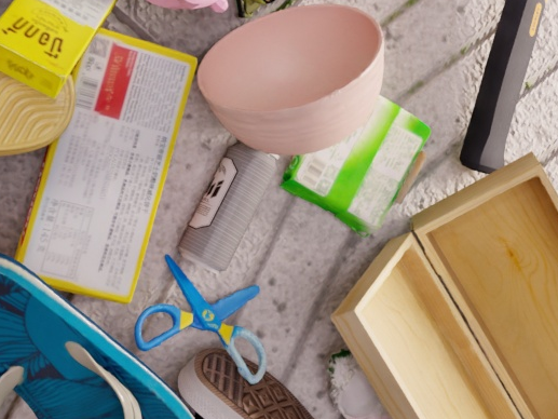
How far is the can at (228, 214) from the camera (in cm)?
80.2
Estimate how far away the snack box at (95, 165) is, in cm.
77.3
